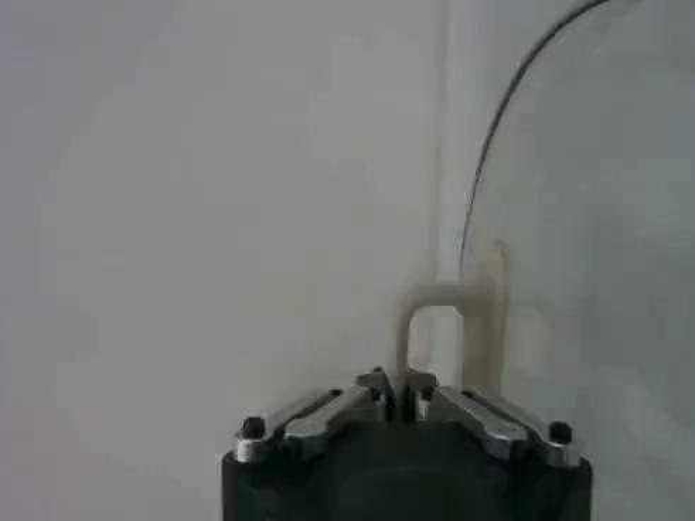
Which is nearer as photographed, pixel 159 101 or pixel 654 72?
pixel 654 72

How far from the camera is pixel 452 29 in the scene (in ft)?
1.549

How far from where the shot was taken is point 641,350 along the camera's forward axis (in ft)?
0.666

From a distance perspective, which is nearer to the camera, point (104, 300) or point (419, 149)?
point (419, 149)

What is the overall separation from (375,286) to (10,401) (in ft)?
1.584

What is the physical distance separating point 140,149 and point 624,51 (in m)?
0.468

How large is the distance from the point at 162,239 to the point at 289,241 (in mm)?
145

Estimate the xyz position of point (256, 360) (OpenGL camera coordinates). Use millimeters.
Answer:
(-114, -126, -598)

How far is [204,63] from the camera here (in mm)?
490

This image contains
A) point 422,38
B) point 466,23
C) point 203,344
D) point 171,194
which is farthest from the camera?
point 203,344

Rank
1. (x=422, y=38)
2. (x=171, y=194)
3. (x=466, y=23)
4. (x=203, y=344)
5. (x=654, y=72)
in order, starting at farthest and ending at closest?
1. (x=203, y=344)
2. (x=171, y=194)
3. (x=422, y=38)
4. (x=466, y=23)
5. (x=654, y=72)

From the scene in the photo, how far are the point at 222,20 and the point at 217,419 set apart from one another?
47.8 cm

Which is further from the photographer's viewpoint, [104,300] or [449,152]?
[104,300]

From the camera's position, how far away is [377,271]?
56.6 cm

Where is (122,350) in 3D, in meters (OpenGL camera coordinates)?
(-0.277, -0.111, -0.589)

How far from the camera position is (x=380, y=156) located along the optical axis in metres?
0.523

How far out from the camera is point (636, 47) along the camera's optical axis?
19.4 centimetres

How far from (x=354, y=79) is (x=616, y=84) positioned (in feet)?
1.084

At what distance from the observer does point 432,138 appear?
0.518 metres

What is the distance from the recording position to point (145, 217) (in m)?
0.539

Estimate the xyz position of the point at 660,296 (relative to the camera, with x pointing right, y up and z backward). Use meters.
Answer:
(0.132, -0.015, -0.190)

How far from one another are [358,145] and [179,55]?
0.205m

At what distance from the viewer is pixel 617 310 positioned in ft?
0.720
